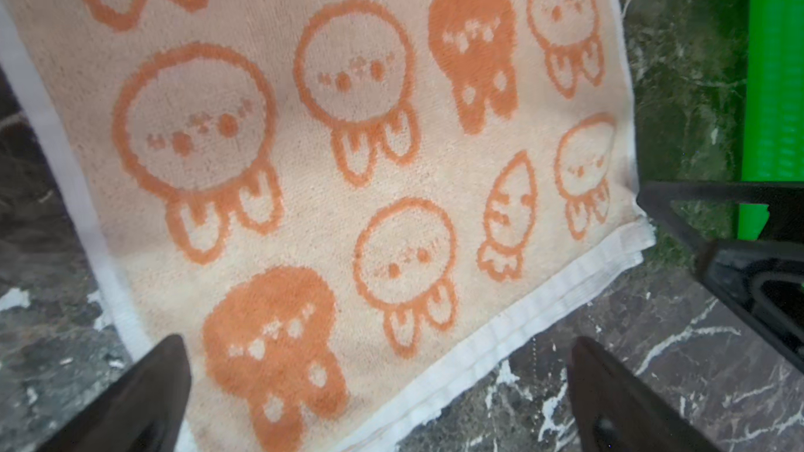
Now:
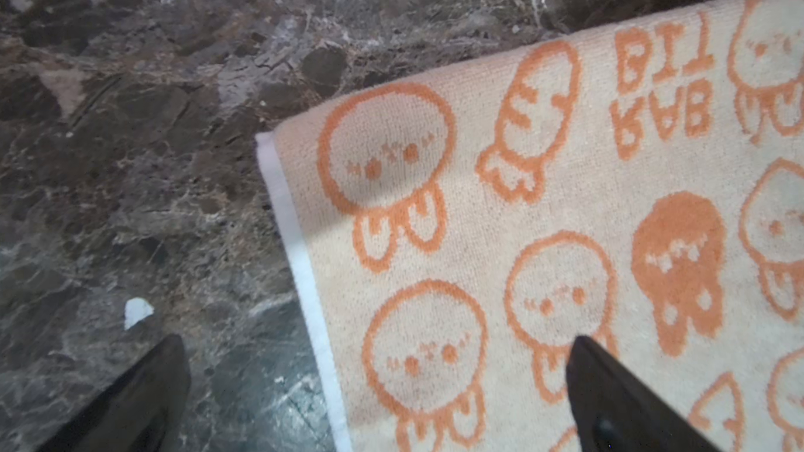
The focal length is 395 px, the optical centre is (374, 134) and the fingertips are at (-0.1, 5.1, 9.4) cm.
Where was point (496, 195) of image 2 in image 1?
out of view
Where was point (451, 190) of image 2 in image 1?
out of view
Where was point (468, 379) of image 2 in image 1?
[252, 153]
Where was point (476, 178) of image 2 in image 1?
out of view
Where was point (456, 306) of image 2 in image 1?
[234, 74]
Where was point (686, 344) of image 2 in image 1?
[485, 123]
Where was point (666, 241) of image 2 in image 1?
[461, 19]
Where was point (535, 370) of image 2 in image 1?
[336, 150]
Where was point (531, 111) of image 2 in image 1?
out of view
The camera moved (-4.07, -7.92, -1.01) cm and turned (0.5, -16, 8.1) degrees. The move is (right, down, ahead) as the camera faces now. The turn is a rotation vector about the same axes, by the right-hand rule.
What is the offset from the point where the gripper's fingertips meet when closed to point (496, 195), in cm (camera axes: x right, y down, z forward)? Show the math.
Same point in image 1: out of view, so can't triangulate
Depth ≈ 15.2 cm
Right of the camera = (x - centre x) * depth / focal length = (496 - 374) * 15.2 / 395 = 4.7 cm
Down from the camera = (y - centre y) * depth / focal length = (195 - 134) * 15.2 / 395 = 2.3 cm
From the fingertips = (right, down, depth) - fingertips = (4.7, 2.3, 15.2) - (-0.1, 5.1, 9.4) = (4.8, -2.8, 5.8) cm
Between the fingers? no
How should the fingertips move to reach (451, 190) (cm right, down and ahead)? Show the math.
Same point in image 1: out of view, so can't triangulate
Depth ≈ 14.7 cm
Right of the camera = (x - centre x) * depth / focal length = (451 - 374) * 14.7 / 395 = 2.9 cm
Down from the camera = (y - centre y) * depth / focal length = (190 - 134) * 14.7 / 395 = 2.1 cm
From the fingertips = (right, down, depth) - fingertips = (2.9, 2.1, 14.7) - (-0.1, 5.1, 9.4) = (3.0, -3.0, 5.3) cm
Between the fingers? no
